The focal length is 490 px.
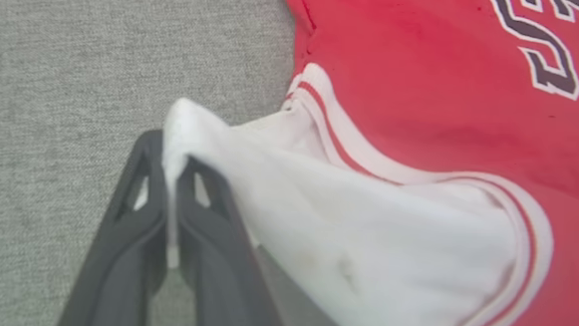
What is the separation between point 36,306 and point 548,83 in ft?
0.701

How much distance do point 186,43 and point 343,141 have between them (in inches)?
2.79

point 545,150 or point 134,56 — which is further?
point 545,150

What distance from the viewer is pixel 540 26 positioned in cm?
23.3

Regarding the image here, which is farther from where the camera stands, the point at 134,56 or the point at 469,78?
the point at 469,78

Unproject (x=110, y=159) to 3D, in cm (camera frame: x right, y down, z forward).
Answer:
(-6.2, -0.1, 16.2)

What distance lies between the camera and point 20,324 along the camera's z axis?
140 millimetres

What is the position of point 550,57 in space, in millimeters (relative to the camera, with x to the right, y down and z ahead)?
(111, -46, 226)

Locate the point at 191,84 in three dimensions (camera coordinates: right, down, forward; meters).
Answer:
(-0.037, -0.030, 0.180)

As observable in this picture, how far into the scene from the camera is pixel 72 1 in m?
0.182

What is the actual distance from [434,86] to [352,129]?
44 mm

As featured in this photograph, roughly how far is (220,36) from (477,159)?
10.7 centimetres

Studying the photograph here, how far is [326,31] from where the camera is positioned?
0.659 feet

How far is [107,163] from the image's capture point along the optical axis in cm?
16.1

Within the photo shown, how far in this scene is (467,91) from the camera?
0.673 feet

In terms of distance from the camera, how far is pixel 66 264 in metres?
0.148

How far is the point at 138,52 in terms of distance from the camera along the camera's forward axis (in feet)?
0.589

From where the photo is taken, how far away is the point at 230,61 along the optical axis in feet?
0.615

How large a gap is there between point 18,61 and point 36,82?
0.012m

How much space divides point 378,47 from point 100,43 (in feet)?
0.369
